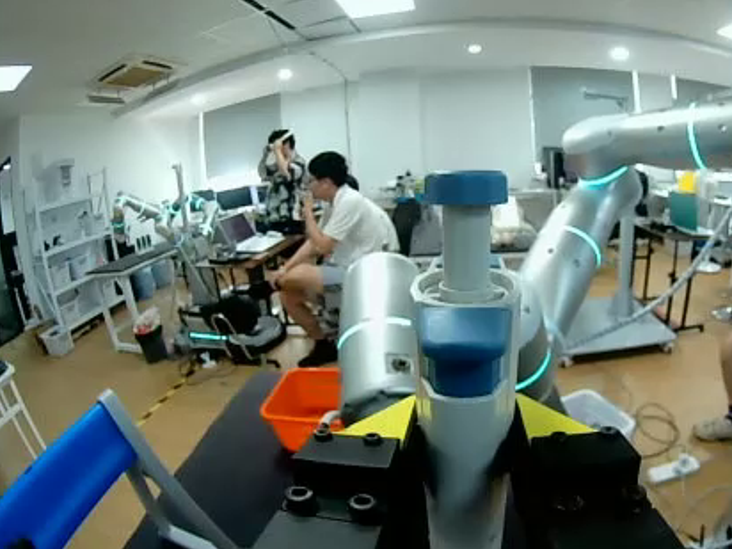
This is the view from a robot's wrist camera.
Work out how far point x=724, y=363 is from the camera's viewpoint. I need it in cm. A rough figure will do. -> 99 cm
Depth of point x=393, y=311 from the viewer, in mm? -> 354 mm
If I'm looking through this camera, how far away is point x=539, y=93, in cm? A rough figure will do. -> 445 cm
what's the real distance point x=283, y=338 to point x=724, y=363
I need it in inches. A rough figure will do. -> 79 in
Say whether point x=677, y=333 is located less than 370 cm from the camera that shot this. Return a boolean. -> true
